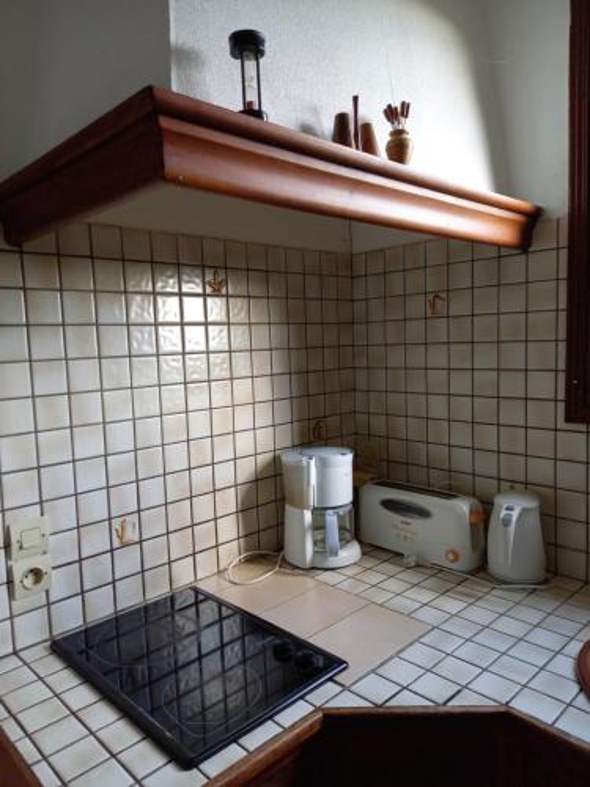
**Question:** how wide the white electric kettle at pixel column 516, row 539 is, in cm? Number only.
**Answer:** 14

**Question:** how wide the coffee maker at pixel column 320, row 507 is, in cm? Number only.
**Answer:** 18

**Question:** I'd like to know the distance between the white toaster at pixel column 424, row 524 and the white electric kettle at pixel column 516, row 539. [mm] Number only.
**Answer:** 266

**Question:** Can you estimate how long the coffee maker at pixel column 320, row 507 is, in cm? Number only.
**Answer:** 32

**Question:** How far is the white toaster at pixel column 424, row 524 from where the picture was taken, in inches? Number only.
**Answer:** 83

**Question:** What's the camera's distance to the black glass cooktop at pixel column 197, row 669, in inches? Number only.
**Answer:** 65

